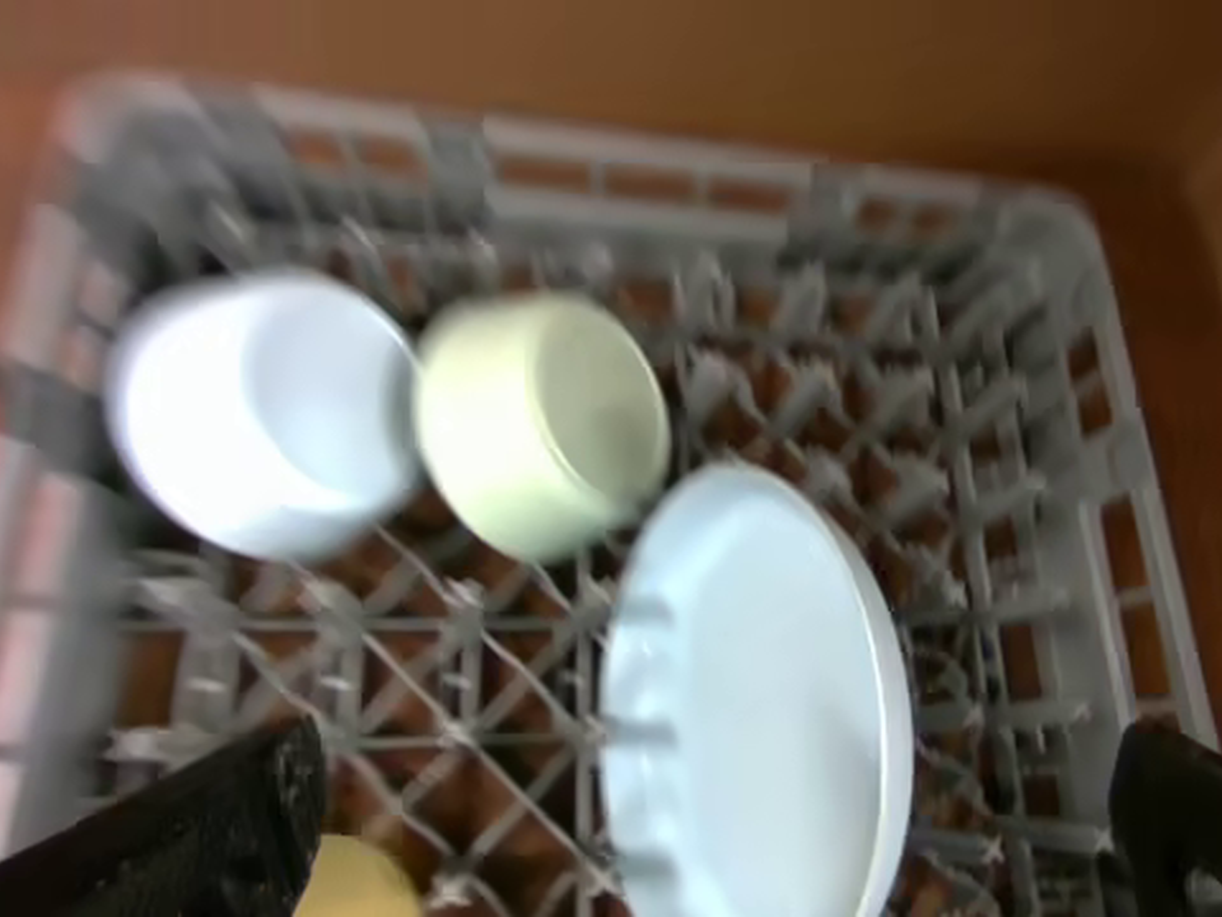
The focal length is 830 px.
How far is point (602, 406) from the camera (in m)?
0.352
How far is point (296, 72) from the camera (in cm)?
46.0
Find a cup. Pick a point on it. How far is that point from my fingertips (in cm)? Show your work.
Where the fingertips would meet: at (718, 759), depth ≈ 9.5 cm
Cup: at (543, 431), depth ≈ 32.1 cm
Ahead = object depth - fingertip depth = 32.1 - 9.5 = 22.6 cm
Right of the fingertips ≈ -6.8 cm
Down from the fingertips ≈ -4.4 cm
Distance = √(ahead² + right² + down²) = √(22.6² + (-6.8)² + (-4.4)²) = 24.0 cm
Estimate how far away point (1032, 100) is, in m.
0.555
